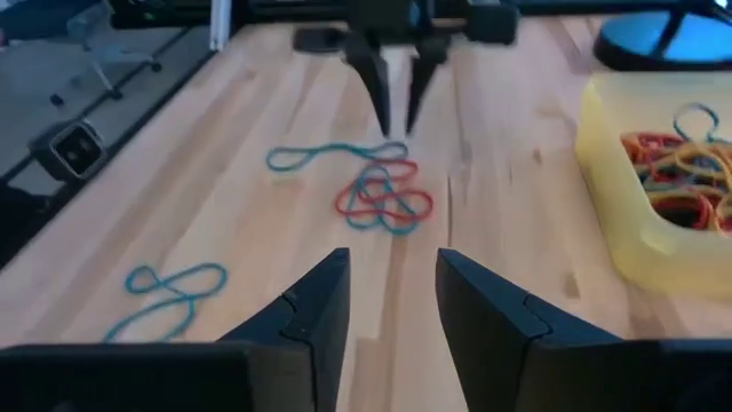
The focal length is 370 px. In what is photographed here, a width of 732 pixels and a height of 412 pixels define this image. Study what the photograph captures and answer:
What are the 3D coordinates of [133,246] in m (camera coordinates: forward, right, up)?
(0.317, -0.197, -0.036)

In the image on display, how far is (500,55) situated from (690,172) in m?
0.306

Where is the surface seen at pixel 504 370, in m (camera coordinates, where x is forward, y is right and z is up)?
(0.067, 0.026, -0.030)

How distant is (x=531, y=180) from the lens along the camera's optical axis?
1.100 feet

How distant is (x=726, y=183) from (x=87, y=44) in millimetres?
3147

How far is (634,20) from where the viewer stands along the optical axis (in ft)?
1.627

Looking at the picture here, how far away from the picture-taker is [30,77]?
280.0 centimetres

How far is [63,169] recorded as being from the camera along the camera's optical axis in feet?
1.173

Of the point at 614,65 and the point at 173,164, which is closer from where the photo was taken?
the point at 173,164

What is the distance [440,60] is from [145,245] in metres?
0.293

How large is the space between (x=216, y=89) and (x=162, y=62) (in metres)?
2.814

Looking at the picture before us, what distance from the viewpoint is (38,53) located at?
2.884m

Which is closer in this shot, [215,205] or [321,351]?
[321,351]

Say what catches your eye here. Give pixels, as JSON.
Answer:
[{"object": "blue band", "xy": [334, 147]}]

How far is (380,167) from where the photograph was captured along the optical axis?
14.30 inches

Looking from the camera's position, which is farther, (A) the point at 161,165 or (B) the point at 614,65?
(B) the point at 614,65

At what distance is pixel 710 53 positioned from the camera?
0.413m

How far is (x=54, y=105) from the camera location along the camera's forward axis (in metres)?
2.449
